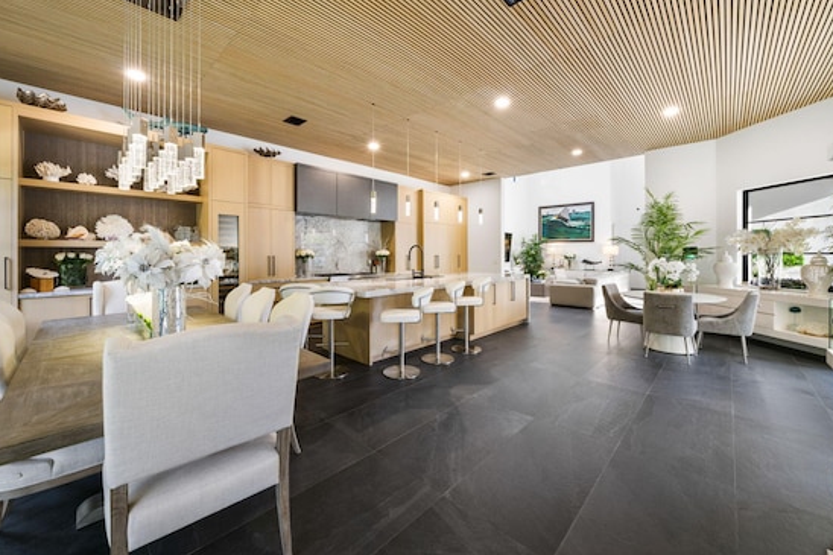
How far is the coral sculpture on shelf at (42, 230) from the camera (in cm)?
346.0
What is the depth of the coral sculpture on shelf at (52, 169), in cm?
345.3
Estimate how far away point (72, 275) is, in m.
3.576
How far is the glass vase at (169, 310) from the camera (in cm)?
179.3
